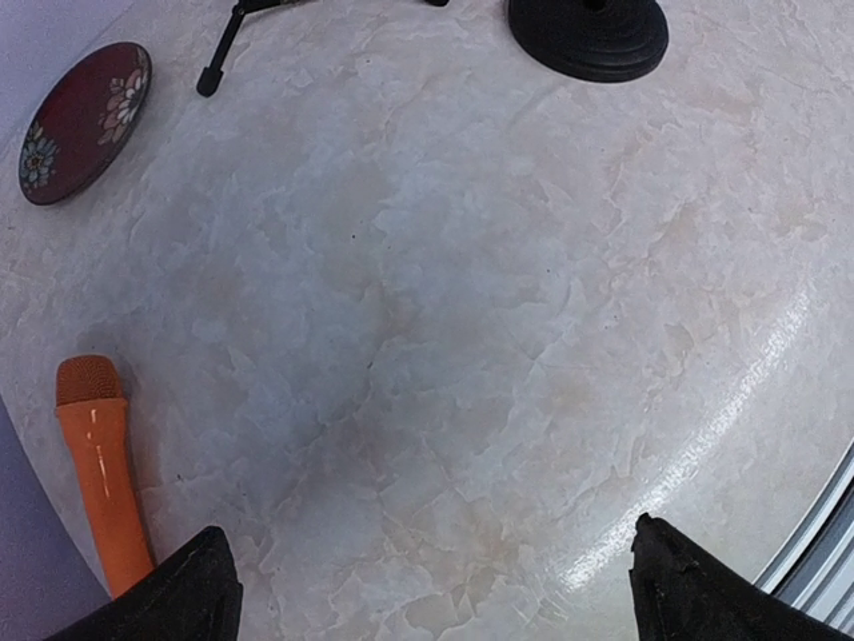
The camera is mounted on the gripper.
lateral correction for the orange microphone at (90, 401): left
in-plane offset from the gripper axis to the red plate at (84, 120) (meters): 0.295 to the left, 0.108 up
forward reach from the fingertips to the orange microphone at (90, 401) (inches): 4.6
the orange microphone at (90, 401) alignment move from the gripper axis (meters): 0.195 to the left, 0.051 down
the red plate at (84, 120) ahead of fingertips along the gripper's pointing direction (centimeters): 28.8
